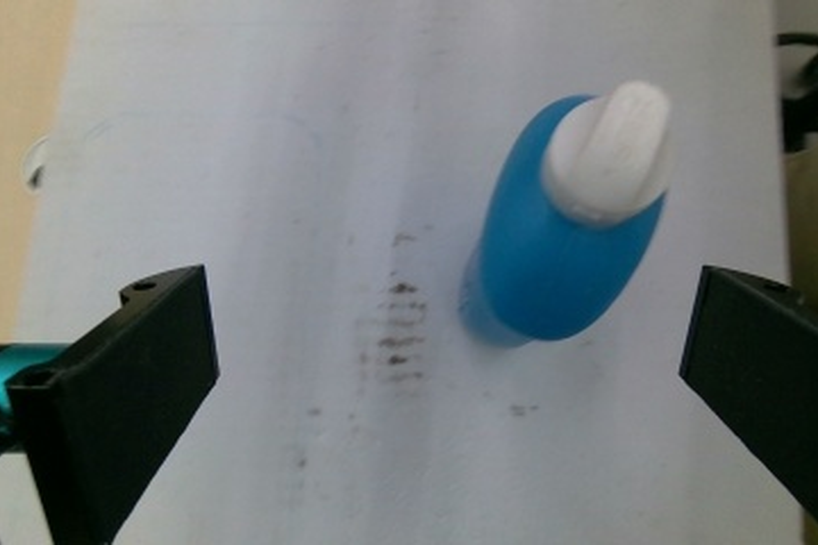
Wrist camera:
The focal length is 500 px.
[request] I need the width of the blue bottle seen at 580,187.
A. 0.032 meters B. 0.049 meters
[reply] B
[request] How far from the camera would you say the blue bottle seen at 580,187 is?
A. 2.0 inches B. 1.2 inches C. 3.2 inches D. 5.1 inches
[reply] D
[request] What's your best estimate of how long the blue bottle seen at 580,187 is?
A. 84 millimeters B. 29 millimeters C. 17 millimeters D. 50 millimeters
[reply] A
